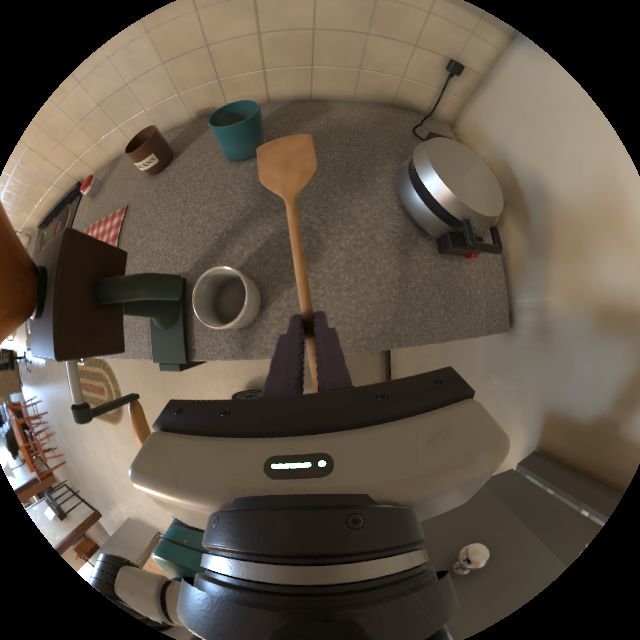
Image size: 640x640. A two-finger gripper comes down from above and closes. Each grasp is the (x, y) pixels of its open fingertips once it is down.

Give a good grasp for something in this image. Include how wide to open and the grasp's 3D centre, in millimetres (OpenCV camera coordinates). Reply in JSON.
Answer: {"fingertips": [[229, 330], [247, 275]], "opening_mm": 90, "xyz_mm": [-126, -27, 307]}

